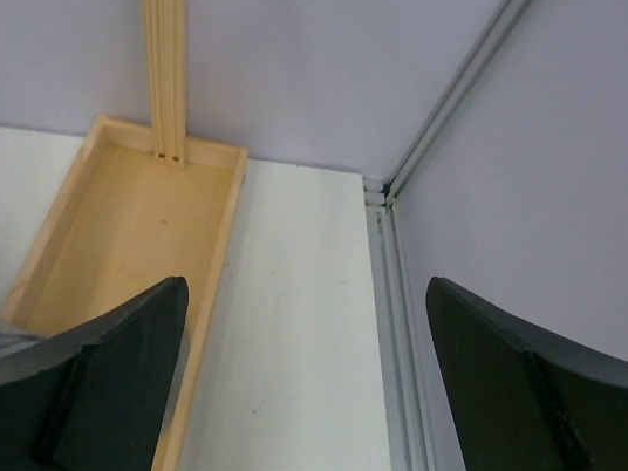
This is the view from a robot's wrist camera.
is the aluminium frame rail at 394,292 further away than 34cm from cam yes
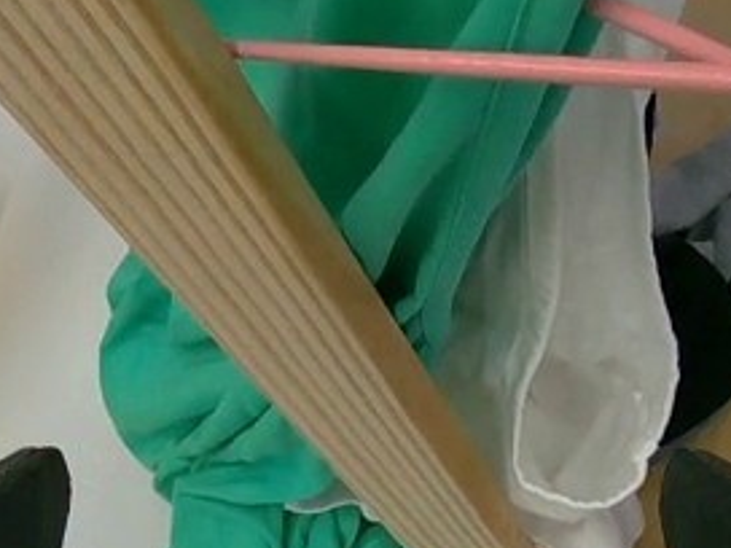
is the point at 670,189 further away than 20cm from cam yes
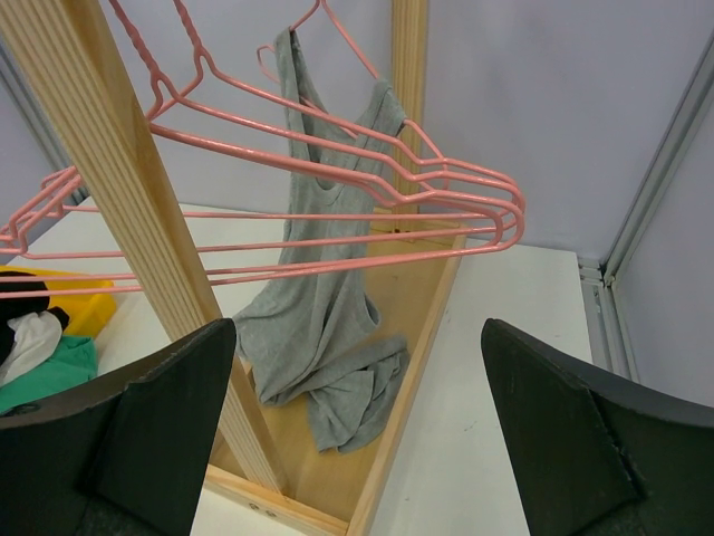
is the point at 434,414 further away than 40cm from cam yes
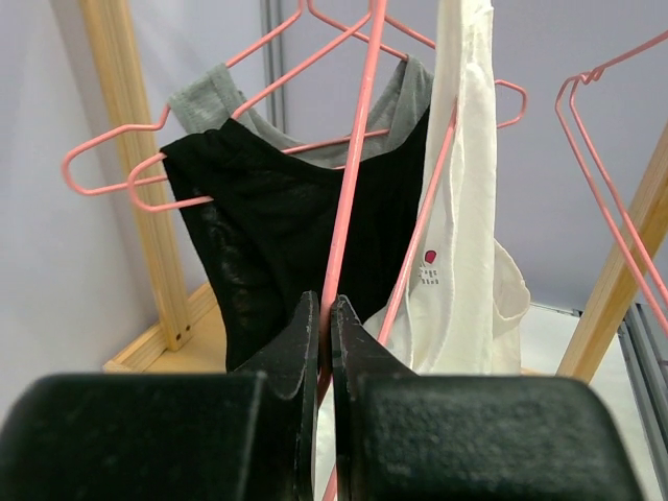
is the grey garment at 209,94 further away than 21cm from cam yes
